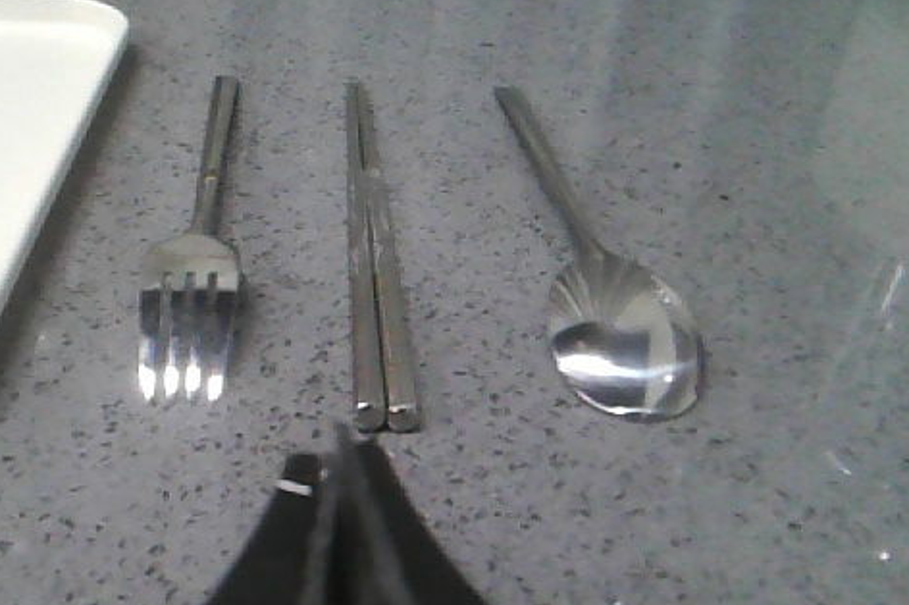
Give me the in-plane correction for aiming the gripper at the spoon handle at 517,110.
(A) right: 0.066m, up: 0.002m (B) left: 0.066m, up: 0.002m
(A)
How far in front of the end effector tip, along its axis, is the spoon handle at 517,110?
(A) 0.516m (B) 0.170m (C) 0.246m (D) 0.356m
(C)
